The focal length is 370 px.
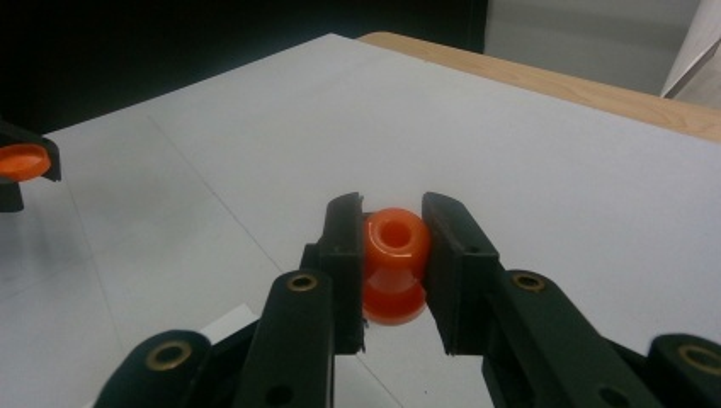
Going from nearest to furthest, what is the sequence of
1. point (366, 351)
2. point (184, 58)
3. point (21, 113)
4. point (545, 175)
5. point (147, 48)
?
point (366, 351), point (545, 175), point (21, 113), point (147, 48), point (184, 58)

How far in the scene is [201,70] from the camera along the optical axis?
542mm

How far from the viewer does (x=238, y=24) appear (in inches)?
22.38

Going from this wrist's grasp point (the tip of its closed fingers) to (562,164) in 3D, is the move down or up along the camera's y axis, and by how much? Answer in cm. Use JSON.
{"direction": "up", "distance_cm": 3.6}

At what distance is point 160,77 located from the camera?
503 millimetres

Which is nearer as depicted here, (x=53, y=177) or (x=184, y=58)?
(x=53, y=177)

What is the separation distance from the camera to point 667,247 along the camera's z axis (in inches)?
8.21

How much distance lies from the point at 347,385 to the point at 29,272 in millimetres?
235

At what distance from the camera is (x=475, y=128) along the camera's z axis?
12.83 inches

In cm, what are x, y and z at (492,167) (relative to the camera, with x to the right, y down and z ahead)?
(10.1, -2.7, 28.1)

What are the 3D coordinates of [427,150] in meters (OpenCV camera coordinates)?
(0.056, -0.044, 0.307)

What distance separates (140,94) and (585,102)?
53.8cm

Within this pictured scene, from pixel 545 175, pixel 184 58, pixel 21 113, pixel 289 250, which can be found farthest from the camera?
pixel 184 58

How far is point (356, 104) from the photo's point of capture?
38.3cm

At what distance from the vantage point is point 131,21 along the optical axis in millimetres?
463

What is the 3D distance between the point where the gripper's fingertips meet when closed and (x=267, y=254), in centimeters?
14.6

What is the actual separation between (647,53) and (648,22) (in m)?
0.104

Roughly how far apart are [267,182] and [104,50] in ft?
1.095

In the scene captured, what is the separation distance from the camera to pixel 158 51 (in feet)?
1.619

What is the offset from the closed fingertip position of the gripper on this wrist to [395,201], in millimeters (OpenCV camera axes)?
(16, -8, 152)

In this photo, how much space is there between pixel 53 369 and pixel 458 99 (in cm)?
36.7

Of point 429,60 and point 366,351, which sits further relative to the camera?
point 429,60

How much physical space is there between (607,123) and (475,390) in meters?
0.265

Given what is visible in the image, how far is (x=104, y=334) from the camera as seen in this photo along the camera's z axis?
20.7cm

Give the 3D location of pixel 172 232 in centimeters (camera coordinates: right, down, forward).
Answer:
(-13.5, 2.1, 26.5)

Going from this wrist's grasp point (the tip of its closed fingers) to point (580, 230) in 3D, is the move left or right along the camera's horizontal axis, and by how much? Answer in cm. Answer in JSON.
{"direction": "right", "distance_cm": 12.7}
